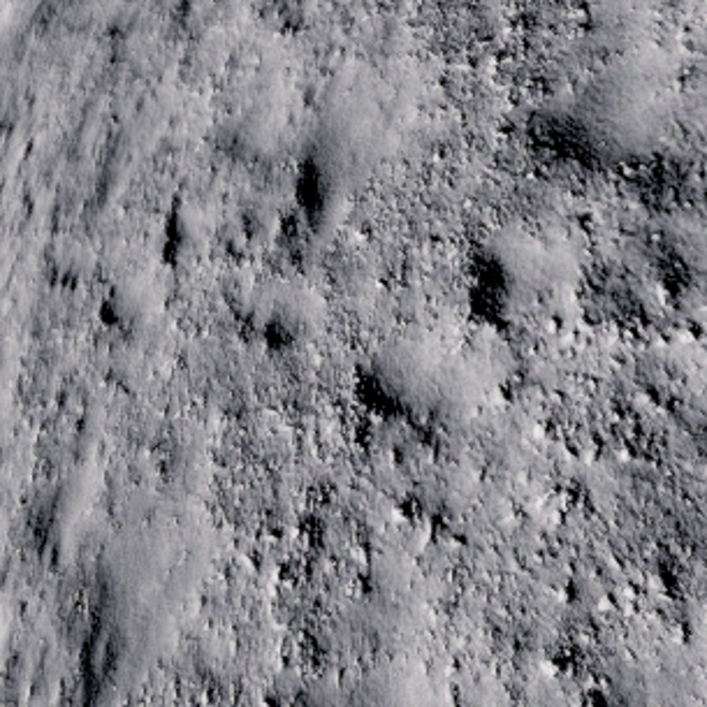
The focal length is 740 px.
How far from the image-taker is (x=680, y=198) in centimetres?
409

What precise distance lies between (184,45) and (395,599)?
312 inches

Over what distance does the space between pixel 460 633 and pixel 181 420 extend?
10.9ft

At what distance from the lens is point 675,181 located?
4.15 metres

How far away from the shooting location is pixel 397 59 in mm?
6500

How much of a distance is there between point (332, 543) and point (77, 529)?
10.0 feet

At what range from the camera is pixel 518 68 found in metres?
5.42

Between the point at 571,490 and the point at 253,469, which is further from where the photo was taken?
the point at 253,469

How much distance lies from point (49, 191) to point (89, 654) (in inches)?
267

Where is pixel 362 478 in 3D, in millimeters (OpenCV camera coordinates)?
(93, 811, 4917)

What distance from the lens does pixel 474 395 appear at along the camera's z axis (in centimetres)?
456

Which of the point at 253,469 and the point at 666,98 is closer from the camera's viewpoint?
the point at 666,98

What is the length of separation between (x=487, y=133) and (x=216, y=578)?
12.4 ft

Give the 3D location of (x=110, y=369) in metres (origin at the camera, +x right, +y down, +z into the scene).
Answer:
(-2.32, 0.14, 7.67)

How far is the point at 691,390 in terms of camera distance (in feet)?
11.9

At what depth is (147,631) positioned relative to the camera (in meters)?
5.77

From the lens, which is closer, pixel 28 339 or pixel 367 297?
pixel 367 297

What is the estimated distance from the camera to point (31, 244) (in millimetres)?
10372

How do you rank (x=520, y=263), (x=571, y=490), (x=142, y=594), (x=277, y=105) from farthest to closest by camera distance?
(x=277, y=105)
(x=142, y=594)
(x=520, y=263)
(x=571, y=490)

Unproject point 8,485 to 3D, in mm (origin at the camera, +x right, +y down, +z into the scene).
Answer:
(-3422, 1320, 8117)

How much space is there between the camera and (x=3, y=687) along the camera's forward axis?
6735 millimetres

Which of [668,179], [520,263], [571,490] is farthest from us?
[520,263]

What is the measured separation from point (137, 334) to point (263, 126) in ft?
7.91
